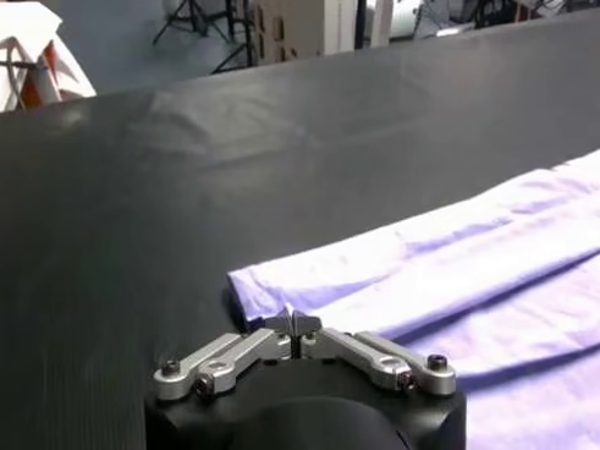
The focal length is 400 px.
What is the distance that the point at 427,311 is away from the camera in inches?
10.06

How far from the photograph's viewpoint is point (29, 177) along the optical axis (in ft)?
1.182

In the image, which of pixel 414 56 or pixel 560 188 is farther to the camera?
pixel 414 56

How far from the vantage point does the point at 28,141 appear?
407mm

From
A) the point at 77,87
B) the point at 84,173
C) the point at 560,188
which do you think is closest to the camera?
the point at 560,188

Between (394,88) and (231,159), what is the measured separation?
23.1 centimetres

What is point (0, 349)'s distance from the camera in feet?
0.763

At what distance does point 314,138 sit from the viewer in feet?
1.330

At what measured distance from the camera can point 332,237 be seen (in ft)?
0.998

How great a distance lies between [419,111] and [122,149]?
0.316m

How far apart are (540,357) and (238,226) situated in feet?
0.712

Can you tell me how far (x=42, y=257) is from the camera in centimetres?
28.7

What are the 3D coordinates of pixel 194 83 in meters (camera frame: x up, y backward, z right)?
(0.178, -0.499, -0.133)

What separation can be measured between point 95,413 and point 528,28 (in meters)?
0.741

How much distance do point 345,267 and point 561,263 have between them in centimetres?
14.4

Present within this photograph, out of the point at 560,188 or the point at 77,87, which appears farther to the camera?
the point at 77,87

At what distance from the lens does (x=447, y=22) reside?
3.083 meters

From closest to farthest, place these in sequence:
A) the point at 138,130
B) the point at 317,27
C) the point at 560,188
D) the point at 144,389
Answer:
1. the point at 144,389
2. the point at 560,188
3. the point at 138,130
4. the point at 317,27

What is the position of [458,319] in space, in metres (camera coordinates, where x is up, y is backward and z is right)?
(-0.060, -0.260, 0.100)

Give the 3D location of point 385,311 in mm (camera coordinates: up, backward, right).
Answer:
(-54, -255, 53)

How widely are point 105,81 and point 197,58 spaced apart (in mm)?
630

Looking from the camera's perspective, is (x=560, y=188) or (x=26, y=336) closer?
(x=26, y=336)

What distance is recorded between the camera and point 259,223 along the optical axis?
0.315m
